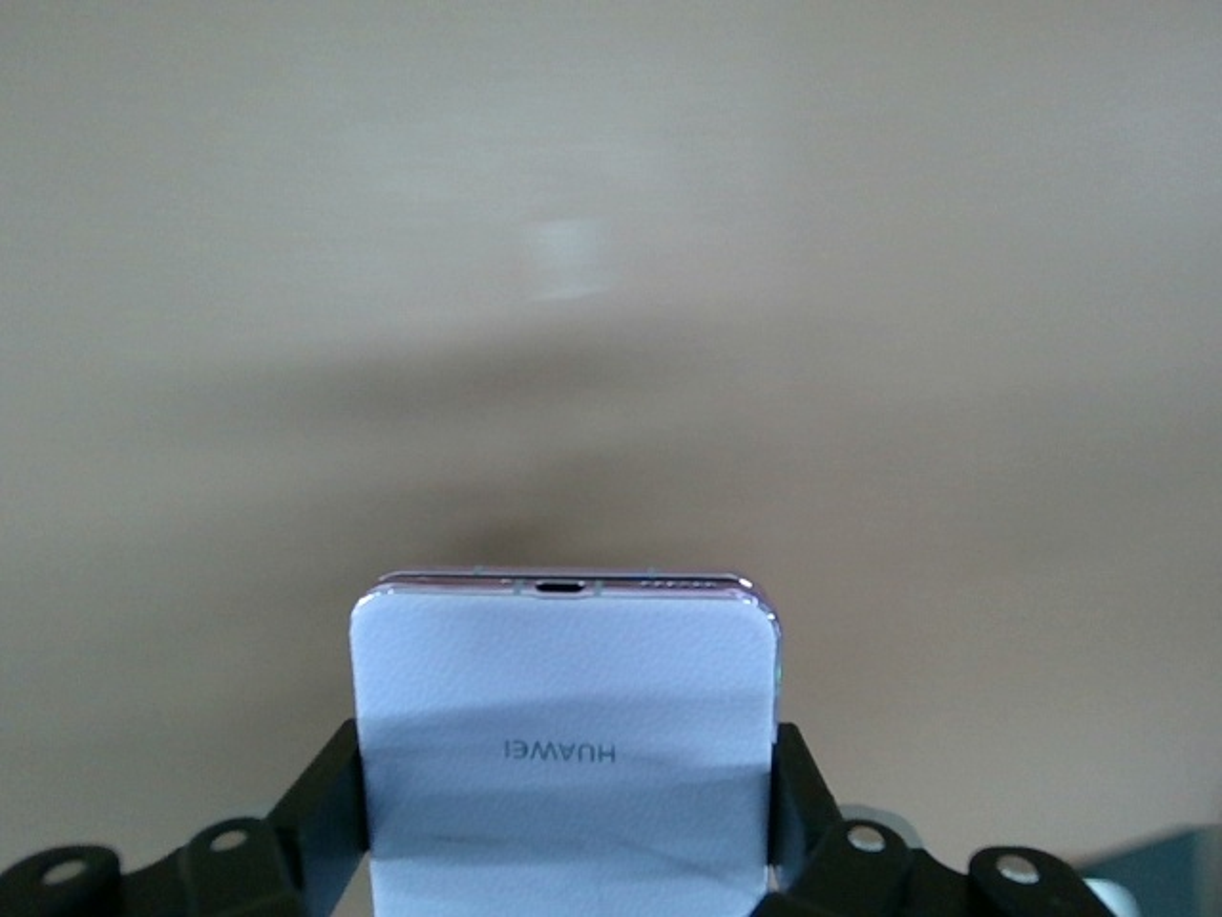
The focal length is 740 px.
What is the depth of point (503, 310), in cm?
30.9
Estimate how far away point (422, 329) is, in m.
0.306
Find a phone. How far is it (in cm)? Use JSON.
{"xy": [566, 726], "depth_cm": 12.8}
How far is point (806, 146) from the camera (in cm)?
30.9
